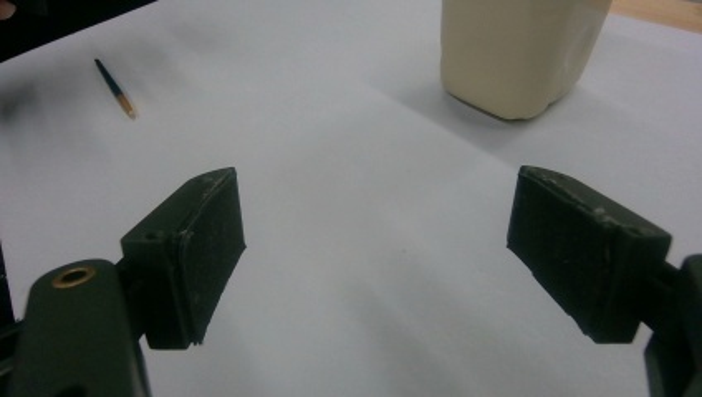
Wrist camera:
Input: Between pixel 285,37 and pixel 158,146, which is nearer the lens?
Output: Pixel 158,146.
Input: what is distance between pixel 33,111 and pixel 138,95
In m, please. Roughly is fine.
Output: 0.11m.
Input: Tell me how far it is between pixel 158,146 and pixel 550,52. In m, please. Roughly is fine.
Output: 0.29m.
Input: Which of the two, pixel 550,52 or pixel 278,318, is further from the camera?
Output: Pixel 550,52.
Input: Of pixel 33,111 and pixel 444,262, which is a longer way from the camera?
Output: Pixel 33,111.
